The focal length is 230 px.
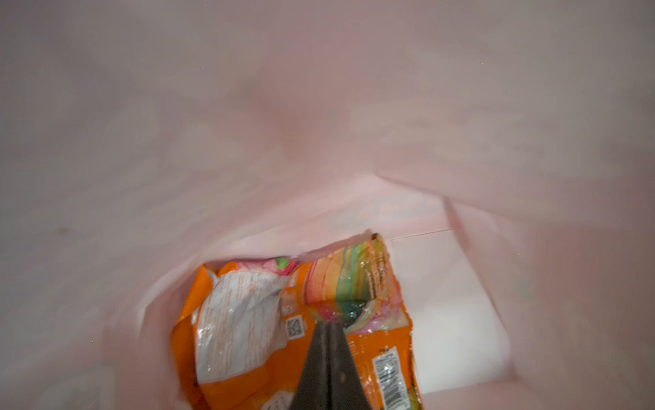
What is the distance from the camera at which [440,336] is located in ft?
0.74

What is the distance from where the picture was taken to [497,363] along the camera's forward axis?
8.49 inches

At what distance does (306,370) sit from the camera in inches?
2.70

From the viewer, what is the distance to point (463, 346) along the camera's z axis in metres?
0.22

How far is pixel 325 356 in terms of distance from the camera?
2.88 inches

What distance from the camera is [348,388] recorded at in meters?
0.06

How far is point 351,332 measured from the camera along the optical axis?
0.495 ft
